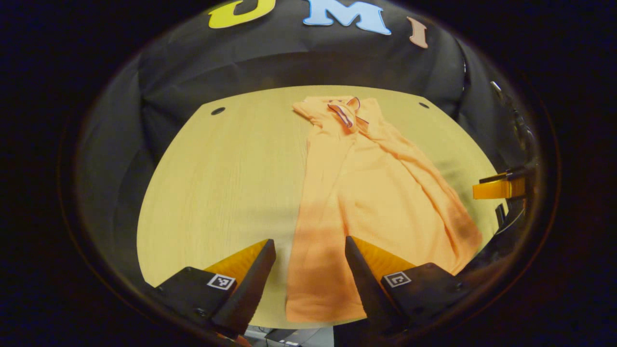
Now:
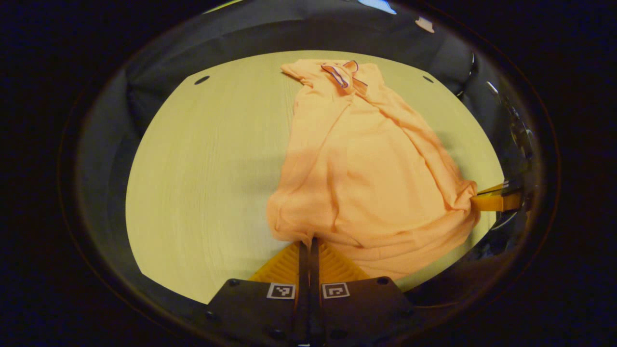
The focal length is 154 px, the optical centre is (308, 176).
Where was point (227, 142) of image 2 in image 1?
[248, 176]
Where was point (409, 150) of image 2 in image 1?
[408, 179]
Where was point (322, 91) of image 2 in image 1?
[330, 131]
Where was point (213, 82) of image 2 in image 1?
[229, 114]
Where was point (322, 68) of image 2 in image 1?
[328, 107]
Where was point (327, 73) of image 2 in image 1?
[333, 112]
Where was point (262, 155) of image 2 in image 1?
[281, 189]
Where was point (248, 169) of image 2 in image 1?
[269, 201]
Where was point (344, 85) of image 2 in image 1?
[349, 124]
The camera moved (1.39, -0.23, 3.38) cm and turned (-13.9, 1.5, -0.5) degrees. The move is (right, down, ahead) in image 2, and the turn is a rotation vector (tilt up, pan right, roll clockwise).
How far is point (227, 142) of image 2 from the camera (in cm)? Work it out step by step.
Match in image 1: (248, 176)
Lens distortion: too large to triangulate
Depth by eye ≈ 21.5 cm
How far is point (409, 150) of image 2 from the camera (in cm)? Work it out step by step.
Match in image 1: (408, 179)
Lens distortion: too large to triangulate
Depth by eye ≈ 20.1 cm
